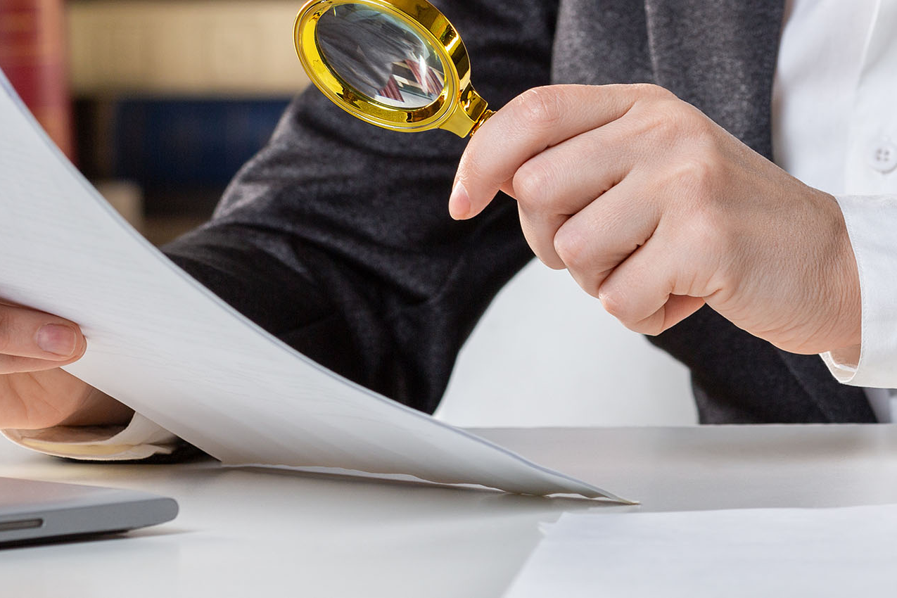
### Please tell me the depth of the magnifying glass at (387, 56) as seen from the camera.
Roughly 53.5 centimetres.

